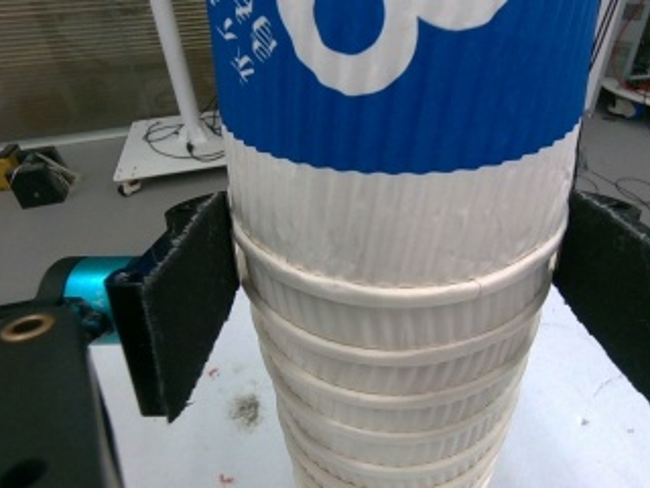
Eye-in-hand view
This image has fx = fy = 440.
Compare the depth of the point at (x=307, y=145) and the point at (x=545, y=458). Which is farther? the point at (x=545, y=458)
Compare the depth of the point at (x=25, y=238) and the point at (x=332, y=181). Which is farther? the point at (x=25, y=238)
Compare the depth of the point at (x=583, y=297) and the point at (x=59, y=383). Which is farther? the point at (x=583, y=297)
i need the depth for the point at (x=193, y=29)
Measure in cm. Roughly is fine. 214 cm
